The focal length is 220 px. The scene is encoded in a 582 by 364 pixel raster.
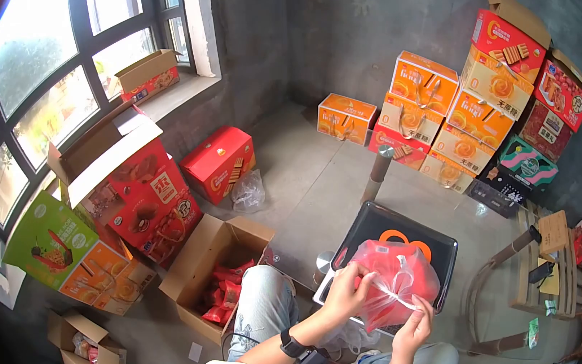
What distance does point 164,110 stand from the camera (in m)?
1.011

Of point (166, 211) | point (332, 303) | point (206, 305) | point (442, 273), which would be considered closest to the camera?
point (332, 303)

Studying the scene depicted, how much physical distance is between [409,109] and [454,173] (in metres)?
0.568

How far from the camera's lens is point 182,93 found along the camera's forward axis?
1137mm

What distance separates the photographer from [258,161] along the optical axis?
150.0cm

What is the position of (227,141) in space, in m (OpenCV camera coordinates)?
(-0.388, -0.246, 1.299)

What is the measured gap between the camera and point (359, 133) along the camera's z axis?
1.537 m

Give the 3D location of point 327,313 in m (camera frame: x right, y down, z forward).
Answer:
(0.062, 0.234, 0.338)

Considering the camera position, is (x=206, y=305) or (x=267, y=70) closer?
(x=206, y=305)

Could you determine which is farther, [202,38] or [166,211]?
[202,38]

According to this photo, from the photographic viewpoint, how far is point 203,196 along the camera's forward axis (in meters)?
1.243

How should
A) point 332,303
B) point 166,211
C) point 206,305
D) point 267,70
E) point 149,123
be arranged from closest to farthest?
point 332,303, point 149,123, point 206,305, point 166,211, point 267,70

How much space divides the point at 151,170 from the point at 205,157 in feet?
1.533

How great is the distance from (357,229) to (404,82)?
100.3 cm

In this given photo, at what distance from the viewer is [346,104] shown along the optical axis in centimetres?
152.1

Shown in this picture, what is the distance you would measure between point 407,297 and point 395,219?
298 millimetres

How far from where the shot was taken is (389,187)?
1.382 m

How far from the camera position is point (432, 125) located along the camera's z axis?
1.157 metres

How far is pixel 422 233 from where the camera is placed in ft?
1.863

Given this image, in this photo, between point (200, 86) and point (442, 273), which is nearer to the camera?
point (442, 273)

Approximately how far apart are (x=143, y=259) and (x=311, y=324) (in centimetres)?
96.4

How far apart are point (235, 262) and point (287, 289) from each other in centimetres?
45.8

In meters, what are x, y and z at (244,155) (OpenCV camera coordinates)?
(-0.291, -0.165, 1.364)
